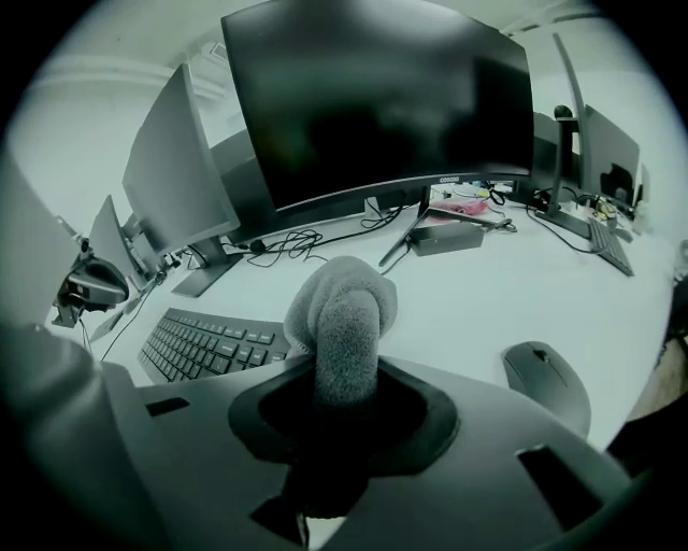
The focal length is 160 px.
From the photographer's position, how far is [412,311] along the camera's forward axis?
0.565ft

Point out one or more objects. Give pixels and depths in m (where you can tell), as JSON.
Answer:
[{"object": "monitor", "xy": [376, 97]}, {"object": "mouse", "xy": [548, 382]}, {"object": "keyboard", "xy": [210, 342], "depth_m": 0.157}, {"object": "cloth", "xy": [342, 313], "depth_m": 0.091}]

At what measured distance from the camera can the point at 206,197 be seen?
0.693 ft

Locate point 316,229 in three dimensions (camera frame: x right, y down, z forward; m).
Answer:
(-0.086, -0.132, 0.464)

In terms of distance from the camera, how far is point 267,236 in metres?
0.54

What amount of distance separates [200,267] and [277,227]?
0.30 metres

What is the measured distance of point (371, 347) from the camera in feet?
0.28

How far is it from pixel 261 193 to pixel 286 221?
0.401 ft

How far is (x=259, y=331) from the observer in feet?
0.52

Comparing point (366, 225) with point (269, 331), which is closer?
point (269, 331)

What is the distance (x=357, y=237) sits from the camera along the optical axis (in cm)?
36.0

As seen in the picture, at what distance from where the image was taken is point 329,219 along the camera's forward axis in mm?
503

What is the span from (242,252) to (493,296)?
1.868 ft

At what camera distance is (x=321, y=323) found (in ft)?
0.31

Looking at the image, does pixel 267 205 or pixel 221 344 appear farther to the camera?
pixel 267 205

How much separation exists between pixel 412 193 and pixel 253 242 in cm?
47.7

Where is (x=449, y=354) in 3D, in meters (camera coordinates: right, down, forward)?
(0.094, 0.072, 0.123)
